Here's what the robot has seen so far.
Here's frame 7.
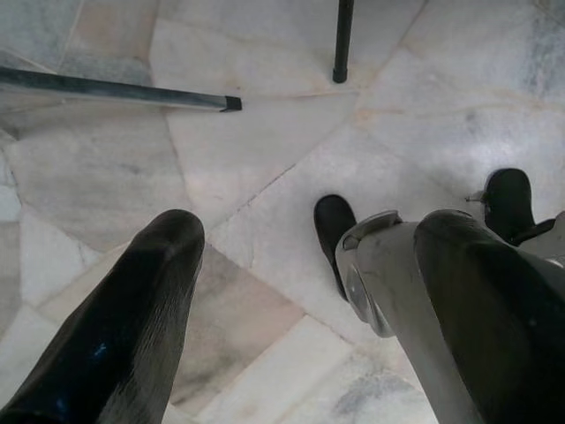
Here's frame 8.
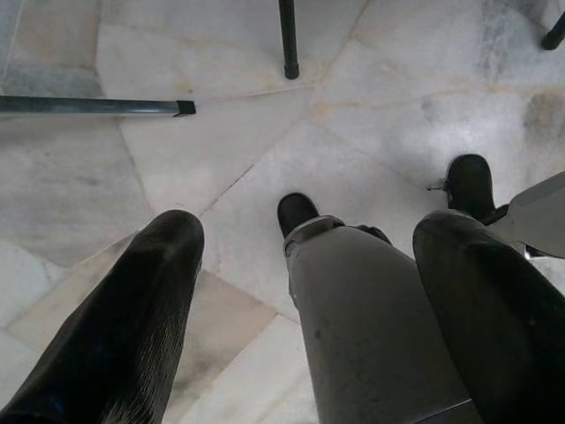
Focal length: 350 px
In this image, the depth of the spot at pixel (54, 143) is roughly 56.5 cm.
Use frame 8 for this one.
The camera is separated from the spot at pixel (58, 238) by 58.3 cm.
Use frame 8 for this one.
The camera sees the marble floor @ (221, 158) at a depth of 57.2 cm.
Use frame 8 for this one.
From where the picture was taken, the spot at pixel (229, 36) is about 54.5 cm away.
